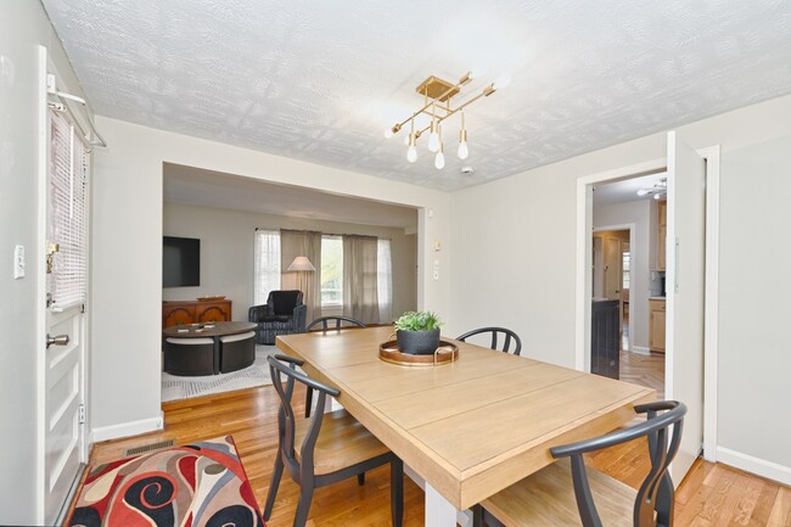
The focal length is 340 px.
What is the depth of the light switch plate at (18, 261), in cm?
114.9
